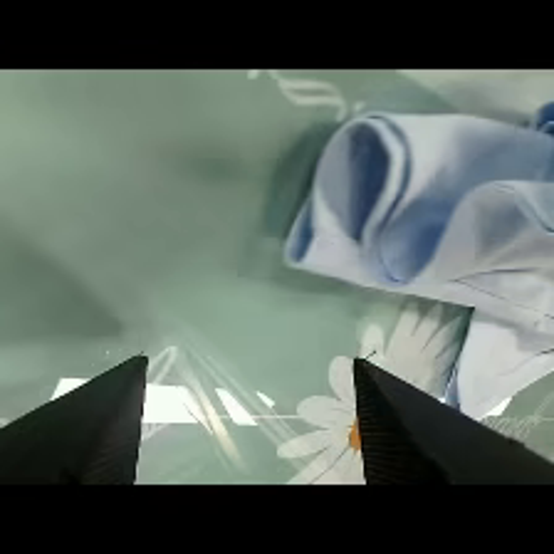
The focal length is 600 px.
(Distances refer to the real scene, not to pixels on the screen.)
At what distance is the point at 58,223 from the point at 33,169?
0.02m

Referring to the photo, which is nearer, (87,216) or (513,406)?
(87,216)

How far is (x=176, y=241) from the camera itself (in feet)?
0.59

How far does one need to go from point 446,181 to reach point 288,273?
0.248 ft

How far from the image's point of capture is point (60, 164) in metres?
0.15

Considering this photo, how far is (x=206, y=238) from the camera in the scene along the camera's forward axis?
0.19m

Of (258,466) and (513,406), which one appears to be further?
(513,406)

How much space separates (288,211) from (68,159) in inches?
3.02

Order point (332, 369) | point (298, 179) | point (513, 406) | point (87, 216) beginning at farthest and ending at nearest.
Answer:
point (513, 406), point (332, 369), point (298, 179), point (87, 216)

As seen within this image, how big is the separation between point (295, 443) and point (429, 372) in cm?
8.4

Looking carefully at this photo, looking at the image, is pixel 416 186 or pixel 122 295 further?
pixel 416 186

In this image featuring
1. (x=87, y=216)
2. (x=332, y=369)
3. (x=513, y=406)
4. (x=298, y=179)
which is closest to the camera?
(x=87, y=216)

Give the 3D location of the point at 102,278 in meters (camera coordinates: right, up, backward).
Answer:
(-0.045, 0.002, -0.170)

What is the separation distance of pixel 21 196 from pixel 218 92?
2.42 inches

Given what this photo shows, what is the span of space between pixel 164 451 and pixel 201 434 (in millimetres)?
15

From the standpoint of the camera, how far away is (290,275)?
0.700 ft

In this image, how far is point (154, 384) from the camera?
0.649 feet

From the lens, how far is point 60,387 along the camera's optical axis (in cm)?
17.7

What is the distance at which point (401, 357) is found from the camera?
277mm

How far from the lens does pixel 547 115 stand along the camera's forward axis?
25.4 centimetres

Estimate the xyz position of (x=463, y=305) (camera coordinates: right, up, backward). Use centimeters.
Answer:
(9.9, -0.9, -28.5)

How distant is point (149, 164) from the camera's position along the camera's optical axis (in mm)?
165

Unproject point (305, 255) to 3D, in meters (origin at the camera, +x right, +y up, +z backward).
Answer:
(0.017, 0.011, -0.211)
